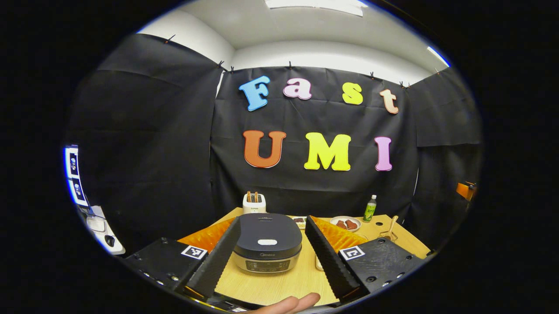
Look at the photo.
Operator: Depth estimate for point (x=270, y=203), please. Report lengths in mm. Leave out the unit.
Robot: 1005
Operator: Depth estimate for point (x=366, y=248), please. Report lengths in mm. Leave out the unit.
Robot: 61
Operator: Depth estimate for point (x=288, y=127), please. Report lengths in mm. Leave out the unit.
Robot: 1017
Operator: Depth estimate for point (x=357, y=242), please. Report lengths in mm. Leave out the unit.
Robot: 78
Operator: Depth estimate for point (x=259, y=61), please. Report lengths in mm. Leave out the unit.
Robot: 1162
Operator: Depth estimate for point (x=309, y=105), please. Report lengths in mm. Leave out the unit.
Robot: 1000
